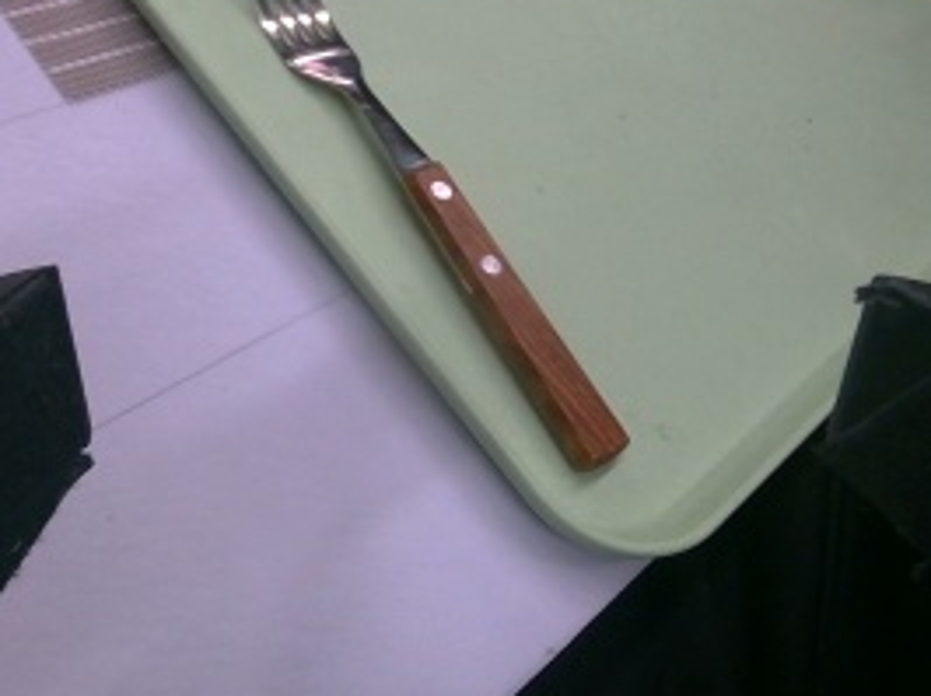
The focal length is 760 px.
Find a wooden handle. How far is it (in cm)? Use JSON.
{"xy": [579, 417], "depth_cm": 20.0}
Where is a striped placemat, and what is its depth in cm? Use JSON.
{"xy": [89, 40], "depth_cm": 23.0}
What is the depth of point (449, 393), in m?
0.20
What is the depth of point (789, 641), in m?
0.21
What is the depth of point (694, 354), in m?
0.23
